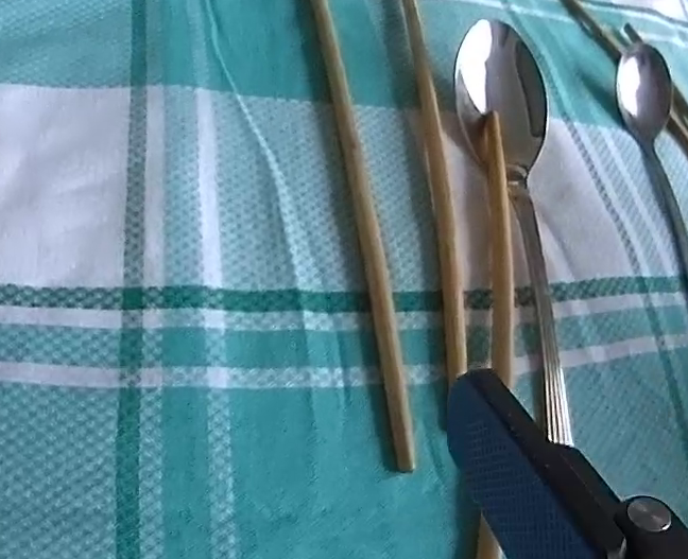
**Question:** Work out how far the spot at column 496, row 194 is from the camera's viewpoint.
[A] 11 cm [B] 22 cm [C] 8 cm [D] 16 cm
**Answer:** [B]

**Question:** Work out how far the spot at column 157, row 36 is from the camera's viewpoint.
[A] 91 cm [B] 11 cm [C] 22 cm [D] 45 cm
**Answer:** [C]

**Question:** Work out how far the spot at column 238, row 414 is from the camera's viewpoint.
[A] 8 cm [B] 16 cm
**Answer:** [B]

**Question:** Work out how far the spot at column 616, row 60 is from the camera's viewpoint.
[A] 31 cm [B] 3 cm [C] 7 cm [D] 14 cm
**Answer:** [A]

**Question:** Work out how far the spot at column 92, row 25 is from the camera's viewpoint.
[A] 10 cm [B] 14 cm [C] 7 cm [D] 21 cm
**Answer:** [D]

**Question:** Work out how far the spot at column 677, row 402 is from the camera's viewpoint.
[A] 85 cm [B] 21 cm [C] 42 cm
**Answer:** [B]

